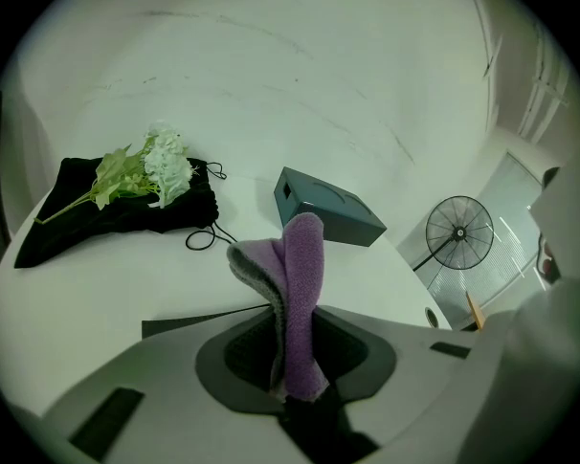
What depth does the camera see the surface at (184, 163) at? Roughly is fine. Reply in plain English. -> 0.17 m.
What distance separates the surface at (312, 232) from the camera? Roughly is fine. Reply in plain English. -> It's 0.11 m away.
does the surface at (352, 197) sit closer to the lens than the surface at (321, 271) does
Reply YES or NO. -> NO
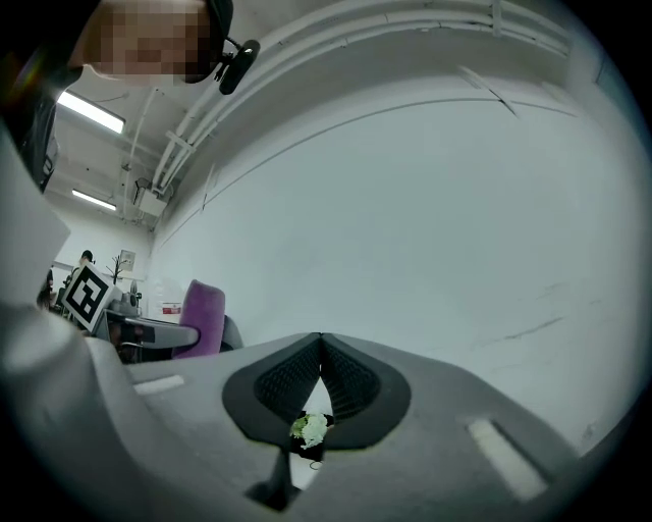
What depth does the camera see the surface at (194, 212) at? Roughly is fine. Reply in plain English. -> 1.45 m.
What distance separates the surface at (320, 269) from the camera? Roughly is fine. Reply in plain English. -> It's 0.58 m away.
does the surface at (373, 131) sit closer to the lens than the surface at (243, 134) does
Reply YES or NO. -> YES
